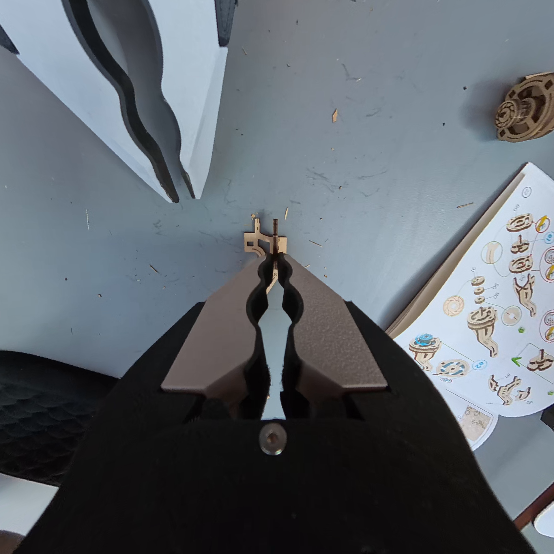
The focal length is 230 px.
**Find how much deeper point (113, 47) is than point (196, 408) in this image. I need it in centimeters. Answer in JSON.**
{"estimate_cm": 6.6}

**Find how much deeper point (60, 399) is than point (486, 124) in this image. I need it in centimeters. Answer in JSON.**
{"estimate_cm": 4.2}

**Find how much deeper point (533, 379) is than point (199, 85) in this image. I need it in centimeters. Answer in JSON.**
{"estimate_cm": 9.2}

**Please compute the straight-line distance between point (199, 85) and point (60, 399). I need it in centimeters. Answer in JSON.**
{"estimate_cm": 23.5}

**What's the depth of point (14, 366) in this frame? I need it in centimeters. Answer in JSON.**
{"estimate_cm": 17.8}

